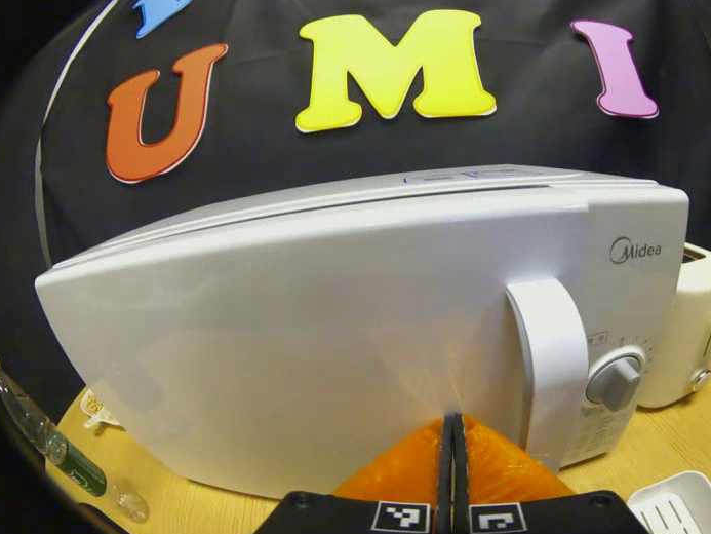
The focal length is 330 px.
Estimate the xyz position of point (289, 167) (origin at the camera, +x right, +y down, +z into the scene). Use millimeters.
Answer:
(-118, -182, 518)

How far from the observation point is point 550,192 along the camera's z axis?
0.098 metres

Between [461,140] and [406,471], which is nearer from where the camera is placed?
[406,471]

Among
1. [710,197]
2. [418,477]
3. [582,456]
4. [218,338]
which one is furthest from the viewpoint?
[710,197]

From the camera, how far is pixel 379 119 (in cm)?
49.4

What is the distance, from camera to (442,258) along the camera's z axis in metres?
0.102

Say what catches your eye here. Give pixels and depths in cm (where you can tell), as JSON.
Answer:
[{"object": "bottle", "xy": [65, 456]}, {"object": "white microwave", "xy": [342, 311], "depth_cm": 11.1}, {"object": "white toaster", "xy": [696, 333], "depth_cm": 13.8}, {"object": "grey knob", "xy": [616, 381], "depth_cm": 10.9}, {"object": "small white ridged tray", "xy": [690, 522]}]

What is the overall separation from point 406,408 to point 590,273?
9.8 centimetres

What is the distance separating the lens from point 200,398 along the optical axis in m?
0.136

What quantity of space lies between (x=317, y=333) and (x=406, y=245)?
0.047 m

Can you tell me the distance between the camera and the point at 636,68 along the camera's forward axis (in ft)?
1.203

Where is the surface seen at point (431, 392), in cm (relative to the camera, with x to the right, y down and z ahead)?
(2.8, 5.8, 12.1)

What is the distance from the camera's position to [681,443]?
4.92 inches

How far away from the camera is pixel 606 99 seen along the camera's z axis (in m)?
0.413

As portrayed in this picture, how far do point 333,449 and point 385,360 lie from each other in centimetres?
6.9

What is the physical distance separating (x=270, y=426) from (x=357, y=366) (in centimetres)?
6.4

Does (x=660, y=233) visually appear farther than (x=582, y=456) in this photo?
No

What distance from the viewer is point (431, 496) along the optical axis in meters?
0.073
